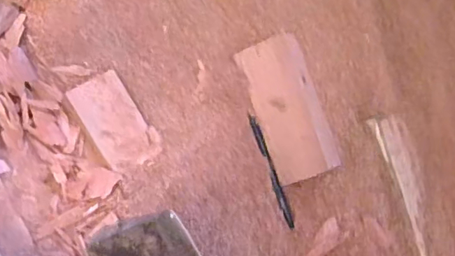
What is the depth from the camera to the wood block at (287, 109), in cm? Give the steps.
Edge pixels: (262, 40), (314, 177)
Physical span across the view ~ 17.1 cm
Apparent span = sqrt((314 - 262)**2 + (177 - 40)**2) = 147 px
Focal length ~ 510 px
Depth = focal length * physical span / apparent span = 510 * 17.1 / 147 = 59.3 cm
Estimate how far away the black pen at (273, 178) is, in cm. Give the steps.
Edge pixels: (250, 113), (293, 229)
Physical span across the view ~ 14.8 cm
Apparent span = sqrt((293 - 250)**2 + (229 - 113)**2) = 124 px
Depth = focal length * physical span / apparent span = 510 * 14.8 / 124 = 60.9 cm
